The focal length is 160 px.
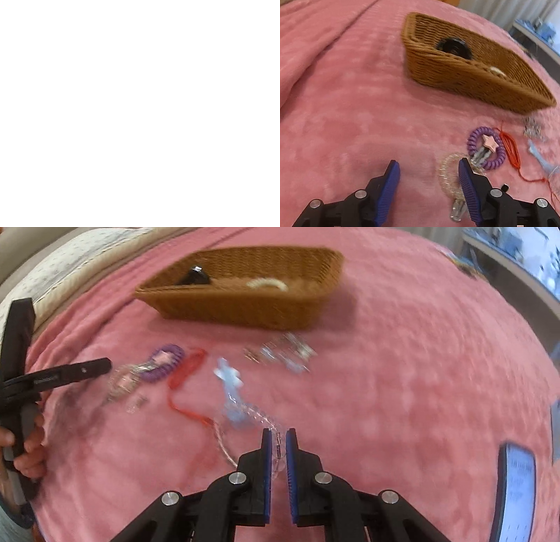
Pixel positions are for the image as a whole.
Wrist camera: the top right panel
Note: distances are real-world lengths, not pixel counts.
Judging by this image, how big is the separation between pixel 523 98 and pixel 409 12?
1.542 ft

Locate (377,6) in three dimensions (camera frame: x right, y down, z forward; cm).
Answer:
(-15.0, -36.9, 44.2)

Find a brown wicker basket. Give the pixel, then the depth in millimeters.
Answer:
(472,74), 176 millimeters

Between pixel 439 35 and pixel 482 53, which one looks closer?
pixel 439 35

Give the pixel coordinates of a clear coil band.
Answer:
(450, 178)

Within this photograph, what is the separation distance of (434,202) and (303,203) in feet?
0.338

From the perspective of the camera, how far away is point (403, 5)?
54.7cm

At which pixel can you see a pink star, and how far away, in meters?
[490, 143], 0.166 meters

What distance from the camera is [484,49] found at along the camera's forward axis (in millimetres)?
314

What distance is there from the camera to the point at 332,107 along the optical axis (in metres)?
0.140

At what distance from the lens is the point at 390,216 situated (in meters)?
0.095

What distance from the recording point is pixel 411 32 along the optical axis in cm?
17.2

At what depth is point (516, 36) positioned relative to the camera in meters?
1.856

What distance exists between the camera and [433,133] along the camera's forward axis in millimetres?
159

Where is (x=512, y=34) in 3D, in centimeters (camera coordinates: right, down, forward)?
(131.9, -119.4, 184.3)

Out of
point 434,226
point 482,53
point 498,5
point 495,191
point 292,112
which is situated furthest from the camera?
point 498,5

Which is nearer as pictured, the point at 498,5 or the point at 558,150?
the point at 558,150

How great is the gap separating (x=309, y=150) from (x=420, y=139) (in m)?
0.101

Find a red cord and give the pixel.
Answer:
(511, 153)

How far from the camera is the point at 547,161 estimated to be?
7.40 inches

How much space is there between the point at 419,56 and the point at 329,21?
0.241 m
